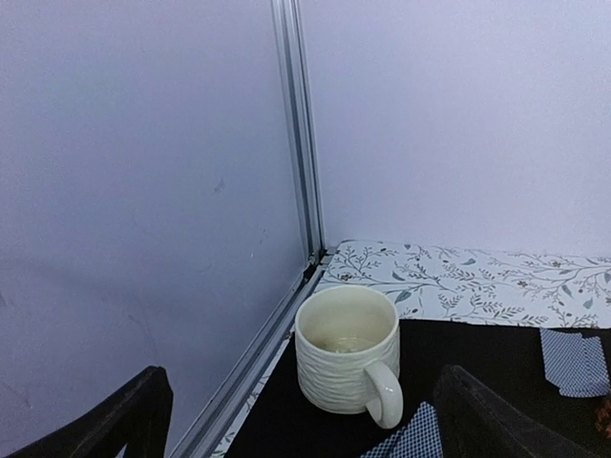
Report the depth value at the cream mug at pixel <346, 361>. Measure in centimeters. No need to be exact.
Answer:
That's 23 cm.
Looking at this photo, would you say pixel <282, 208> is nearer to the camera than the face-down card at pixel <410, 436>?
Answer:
no
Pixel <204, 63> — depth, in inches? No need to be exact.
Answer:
12 in.
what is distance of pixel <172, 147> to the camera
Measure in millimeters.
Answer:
About 272 mm.
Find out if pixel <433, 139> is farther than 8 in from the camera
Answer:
yes
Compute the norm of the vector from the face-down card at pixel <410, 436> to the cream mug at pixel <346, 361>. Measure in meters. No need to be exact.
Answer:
Close to 0.09 m.
